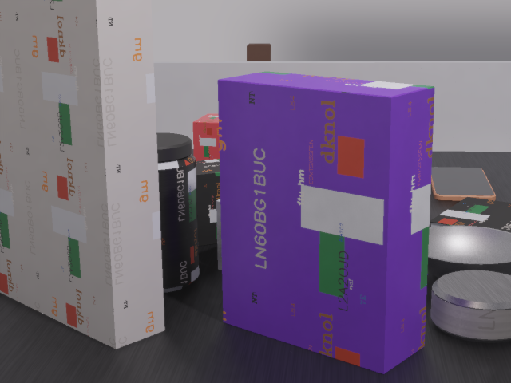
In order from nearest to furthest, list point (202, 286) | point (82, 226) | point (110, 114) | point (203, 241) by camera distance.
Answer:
point (110, 114)
point (82, 226)
point (202, 286)
point (203, 241)

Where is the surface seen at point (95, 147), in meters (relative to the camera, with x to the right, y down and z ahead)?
(-0.123, -0.034, 0.683)

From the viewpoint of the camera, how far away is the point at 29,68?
728 mm

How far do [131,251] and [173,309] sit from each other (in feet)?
0.357

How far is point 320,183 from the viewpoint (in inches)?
26.36

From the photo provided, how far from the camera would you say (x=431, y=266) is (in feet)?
2.738

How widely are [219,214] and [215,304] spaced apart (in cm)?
10.8

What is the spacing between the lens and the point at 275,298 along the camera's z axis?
0.723 meters

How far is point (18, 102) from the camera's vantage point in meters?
0.751

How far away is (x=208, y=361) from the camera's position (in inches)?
27.35

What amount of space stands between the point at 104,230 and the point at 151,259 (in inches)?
2.07

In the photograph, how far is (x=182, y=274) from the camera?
0.838 m

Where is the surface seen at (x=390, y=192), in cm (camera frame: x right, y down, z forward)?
(9.6, 0.1, 63.4)

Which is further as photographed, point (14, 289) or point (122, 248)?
point (14, 289)

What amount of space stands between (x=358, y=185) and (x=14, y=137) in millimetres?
311

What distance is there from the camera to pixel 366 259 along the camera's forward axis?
657mm

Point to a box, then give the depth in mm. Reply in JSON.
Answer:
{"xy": [326, 212], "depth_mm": 671}

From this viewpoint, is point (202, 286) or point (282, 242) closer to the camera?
point (282, 242)
